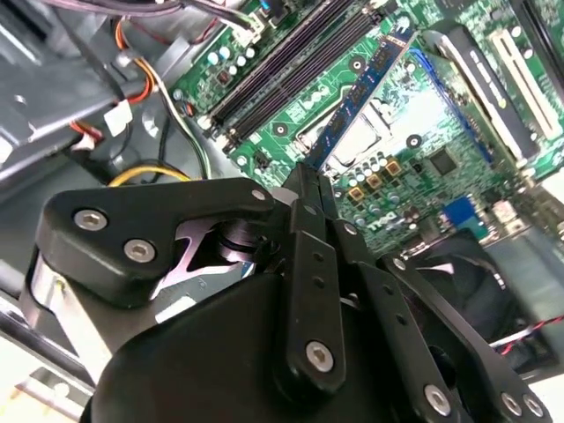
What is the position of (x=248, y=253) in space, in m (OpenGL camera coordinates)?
(-0.011, -0.015, -0.116)

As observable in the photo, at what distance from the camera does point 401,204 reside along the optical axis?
0.992 feet

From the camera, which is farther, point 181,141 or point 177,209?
point 181,141

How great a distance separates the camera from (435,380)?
72mm

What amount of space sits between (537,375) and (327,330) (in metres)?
0.17

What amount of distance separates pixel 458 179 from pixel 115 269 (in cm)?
28.4

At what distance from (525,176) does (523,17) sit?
0.10 m

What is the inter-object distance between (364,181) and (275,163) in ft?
0.25

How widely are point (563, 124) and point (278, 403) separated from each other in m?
0.30

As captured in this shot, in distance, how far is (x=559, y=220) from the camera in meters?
0.22

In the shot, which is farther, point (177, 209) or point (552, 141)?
point (552, 141)

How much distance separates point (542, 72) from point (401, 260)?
202 millimetres

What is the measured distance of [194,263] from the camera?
4.20 inches

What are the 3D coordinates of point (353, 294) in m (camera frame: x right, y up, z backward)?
(0.021, -0.024, -0.099)

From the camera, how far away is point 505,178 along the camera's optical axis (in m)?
0.28

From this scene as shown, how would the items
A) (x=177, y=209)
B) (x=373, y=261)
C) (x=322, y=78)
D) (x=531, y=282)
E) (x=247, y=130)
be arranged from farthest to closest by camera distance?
(x=247, y=130) > (x=322, y=78) > (x=531, y=282) > (x=373, y=261) > (x=177, y=209)

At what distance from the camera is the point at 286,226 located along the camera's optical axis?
0.379 ft

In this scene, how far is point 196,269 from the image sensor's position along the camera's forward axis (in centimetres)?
10.5

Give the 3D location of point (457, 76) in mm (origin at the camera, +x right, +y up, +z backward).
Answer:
(93, 70, -182)

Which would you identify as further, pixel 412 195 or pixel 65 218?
pixel 412 195

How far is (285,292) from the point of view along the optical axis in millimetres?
80

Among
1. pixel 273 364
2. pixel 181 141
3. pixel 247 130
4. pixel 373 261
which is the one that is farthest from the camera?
pixel 181 141

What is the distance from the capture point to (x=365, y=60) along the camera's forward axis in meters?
0.25
